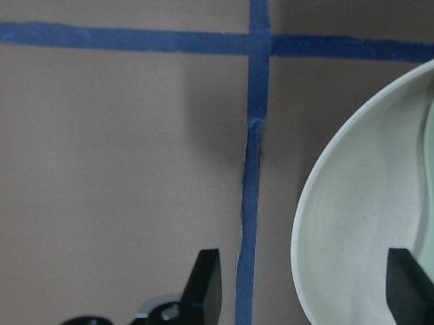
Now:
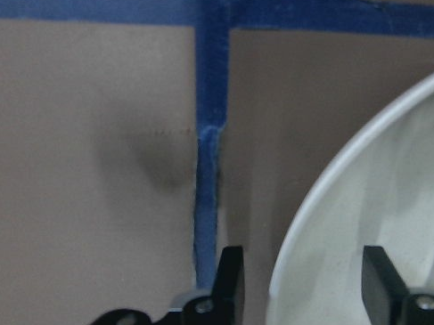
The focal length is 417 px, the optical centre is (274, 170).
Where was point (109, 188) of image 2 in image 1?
[189, 160]
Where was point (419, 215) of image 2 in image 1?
[402, 187]
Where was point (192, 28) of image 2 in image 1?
[246, 56]
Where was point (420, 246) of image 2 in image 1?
[405, 212]
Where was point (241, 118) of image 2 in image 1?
[276, 114]
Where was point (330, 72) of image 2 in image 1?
[334, 84]
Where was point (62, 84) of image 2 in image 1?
[167, 90]
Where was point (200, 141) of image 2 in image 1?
[249, 128]
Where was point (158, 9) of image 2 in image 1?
[227, 45]
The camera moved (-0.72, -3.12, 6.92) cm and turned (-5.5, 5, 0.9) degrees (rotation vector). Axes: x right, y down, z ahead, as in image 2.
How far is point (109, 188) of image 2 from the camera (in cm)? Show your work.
Match in image 1: (189, 160)
Lens distortion: small
Corrected for the turn = (189, 160) rotated by (5.5, -5, -0.9) degrees = (149, 121)
Disparity in y = 121 - 188 = -67 px
Pixels from centre = 121 - 170 = -49 px
Depth = (focal length × move down - pixels from centre × move ahead) / disparity = (417 × (-3.12) - (-49) × 6.92) / (-67) = (-1301.04 - (-339.08)) / (-67) = -961.96 / (-67) = 14.4 cm
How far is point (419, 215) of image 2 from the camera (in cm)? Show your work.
Match in image 1: (402, 187)
Lens distortion: small
Corrected for the turn = (402, 187) rotated by (5.5, -5, -0.9) degrees = (363, 145)
Disparity in y = 145 - 215 = -70 px
Pixels from centre = 145 - 170 = -25 px
Depth = (focal length × move down - pixels from centre × move ahead) / disparity = (417 × (-3.12) - (-25) × 6.92) / (-70) = (-1301.04 - (-173)) / (-70) = -1128.04 / (-70) = 16.1 cm
